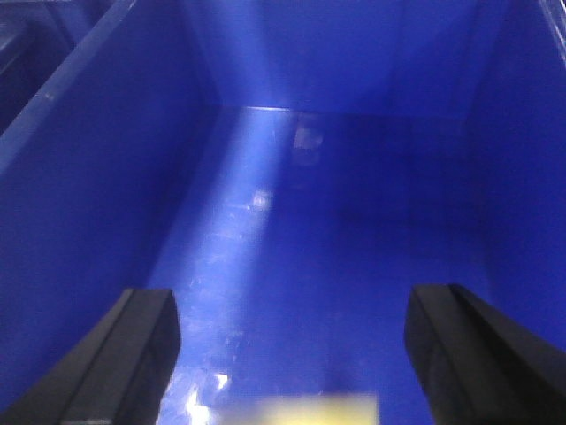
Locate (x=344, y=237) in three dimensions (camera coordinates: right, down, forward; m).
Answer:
(0.056, 0.036, 0.400)

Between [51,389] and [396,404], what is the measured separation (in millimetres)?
283

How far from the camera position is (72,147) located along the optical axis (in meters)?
0.297

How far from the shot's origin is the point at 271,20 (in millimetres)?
445

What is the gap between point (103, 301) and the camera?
34.3cm

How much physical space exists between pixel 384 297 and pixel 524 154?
15.4cm

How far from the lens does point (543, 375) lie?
2.82 inches

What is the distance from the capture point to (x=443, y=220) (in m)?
0.407

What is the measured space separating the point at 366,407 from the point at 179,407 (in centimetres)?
13.1

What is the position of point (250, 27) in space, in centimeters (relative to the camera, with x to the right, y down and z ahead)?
(-3.4, -17.6, 45.4)

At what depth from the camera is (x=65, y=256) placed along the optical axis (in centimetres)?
29.7

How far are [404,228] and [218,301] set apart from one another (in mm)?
179

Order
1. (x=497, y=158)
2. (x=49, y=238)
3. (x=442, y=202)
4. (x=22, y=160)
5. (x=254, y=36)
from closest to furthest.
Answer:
(x=22, y=160) → (x=49, y=238) → (x=497, y=158) → (x=442, y=202) → (x=254, y=36)

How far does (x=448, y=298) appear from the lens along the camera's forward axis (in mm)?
101

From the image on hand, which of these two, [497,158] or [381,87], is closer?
[497,158]

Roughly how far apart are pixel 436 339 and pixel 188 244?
33.4cm

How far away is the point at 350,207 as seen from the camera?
42.2cm

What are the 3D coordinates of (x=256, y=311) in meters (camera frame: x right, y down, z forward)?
(-0.022, 0.092, 0.357)

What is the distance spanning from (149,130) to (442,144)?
0.990 ft

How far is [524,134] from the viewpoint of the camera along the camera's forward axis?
33.9cm

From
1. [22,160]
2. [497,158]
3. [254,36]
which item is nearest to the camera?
[22,160]

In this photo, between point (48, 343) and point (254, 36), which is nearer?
point (48, 343)

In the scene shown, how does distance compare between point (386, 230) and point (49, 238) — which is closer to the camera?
point (49, 238)
